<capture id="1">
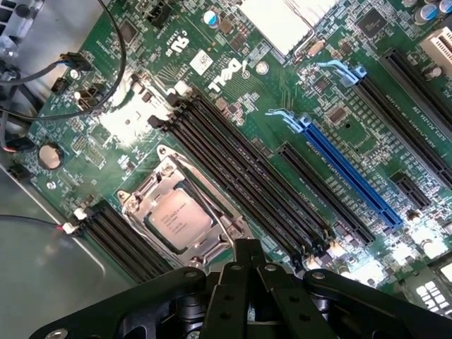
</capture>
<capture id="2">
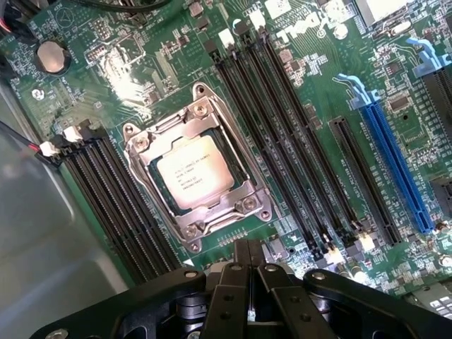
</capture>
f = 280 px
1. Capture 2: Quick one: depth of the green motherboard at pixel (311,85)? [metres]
0.177 metres.
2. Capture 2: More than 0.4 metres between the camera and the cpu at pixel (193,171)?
No.
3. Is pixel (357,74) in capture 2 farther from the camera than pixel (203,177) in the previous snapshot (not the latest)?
No.
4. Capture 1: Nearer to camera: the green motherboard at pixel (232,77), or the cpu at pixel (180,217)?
The green motherboard.
